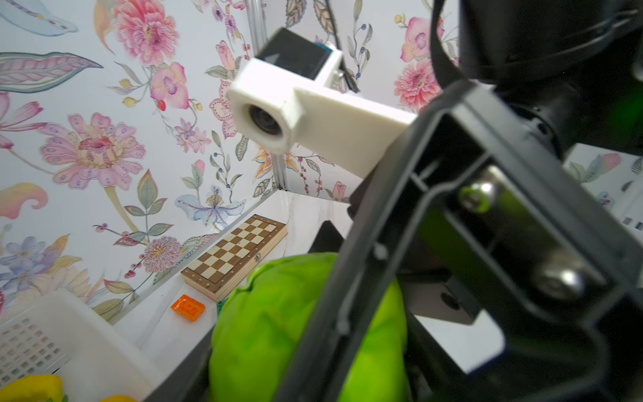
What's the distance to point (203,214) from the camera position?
Approximately 66.2 cm.
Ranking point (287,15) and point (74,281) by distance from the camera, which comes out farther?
Probably point (287,15).
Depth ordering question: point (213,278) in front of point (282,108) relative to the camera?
no
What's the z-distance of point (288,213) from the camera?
Close to 73.0 cm.
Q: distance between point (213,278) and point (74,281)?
~24.6 cm
